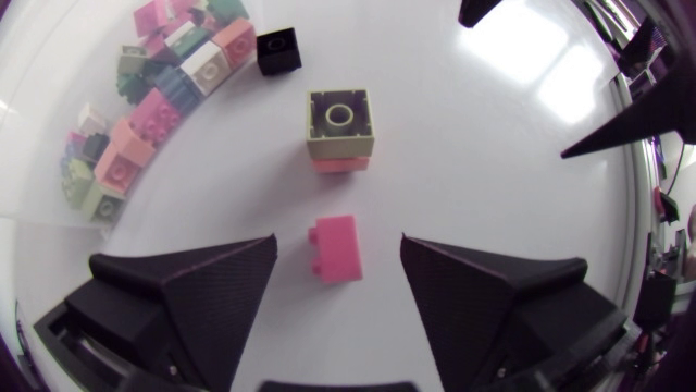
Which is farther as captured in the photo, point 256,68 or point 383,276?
point 256,68

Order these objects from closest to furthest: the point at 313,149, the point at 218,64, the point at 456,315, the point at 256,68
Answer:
the point at 456,315
the point at 313,149
the point at 218,64
the point at 256,68

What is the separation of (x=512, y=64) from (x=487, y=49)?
0.102ft

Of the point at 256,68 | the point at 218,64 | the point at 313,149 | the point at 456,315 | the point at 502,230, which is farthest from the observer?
the point at 256,68

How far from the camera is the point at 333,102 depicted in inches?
4.96

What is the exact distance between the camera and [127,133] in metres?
0.129

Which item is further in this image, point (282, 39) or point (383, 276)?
point (282, 39)

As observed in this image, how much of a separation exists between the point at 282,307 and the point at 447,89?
0.642ft

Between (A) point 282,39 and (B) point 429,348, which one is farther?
(A) point 282,39

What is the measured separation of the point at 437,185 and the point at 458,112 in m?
0.063

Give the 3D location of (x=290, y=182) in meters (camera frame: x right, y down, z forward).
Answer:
(-0.030, 0.003, 0.154)

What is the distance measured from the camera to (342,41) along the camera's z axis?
0.190 meters

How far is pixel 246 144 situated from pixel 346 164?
0.075m

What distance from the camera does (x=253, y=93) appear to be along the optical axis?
17.6 centimetres

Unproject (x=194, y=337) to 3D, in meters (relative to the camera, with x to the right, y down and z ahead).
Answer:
(-0.035, 0.038, 0.043)

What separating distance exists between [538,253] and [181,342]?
21.0cm

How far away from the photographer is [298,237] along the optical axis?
144 mm

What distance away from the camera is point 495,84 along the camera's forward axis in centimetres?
17.6

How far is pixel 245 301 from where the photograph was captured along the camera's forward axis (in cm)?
7.3

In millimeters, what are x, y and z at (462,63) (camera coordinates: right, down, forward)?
(111, -101, 183)

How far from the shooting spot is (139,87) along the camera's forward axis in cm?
14.6

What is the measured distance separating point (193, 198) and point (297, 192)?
7.7cm

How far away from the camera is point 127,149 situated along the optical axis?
0.432 ft
